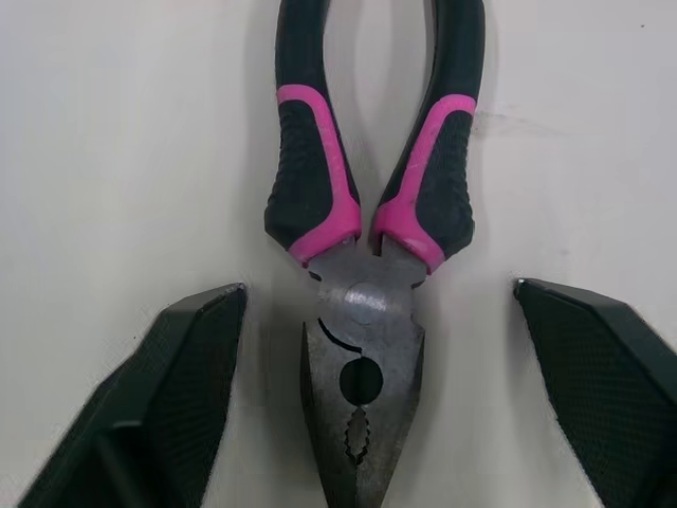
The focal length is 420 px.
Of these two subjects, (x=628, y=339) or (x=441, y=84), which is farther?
(x=441, y=84)

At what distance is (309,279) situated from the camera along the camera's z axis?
10.5 cm

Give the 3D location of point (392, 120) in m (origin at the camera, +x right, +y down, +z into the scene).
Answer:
(0.014, -0.037, 0.115)

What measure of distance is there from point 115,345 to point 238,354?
31mm

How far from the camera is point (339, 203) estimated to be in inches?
3.71

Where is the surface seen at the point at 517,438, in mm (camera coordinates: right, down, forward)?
(41, 43, 96)

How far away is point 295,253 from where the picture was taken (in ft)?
0.31

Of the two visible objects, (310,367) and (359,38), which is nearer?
(310,367)

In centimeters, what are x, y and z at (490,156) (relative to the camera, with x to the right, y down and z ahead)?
(4.0, -2.7, 11.4)

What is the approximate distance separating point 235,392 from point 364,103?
0.274 feet

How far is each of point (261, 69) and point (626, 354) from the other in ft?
0.37

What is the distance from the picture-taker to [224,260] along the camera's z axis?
0.11 meters

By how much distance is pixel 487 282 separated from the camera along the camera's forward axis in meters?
0.10

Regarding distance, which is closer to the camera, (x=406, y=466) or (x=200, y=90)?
(x=406, y=466)

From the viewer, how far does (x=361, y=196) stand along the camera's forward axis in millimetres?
109

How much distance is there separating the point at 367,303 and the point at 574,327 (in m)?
0.04

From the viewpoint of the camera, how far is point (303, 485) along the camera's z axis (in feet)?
0.31

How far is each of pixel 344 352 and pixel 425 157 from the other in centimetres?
4.7

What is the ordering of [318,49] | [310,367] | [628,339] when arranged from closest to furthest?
[628,339]
[310,367]
[318,49]

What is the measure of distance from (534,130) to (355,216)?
0.06 meters

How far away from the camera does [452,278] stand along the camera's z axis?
105mm

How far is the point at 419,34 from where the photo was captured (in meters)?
0.12

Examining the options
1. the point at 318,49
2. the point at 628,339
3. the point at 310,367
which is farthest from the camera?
the point at 318,49
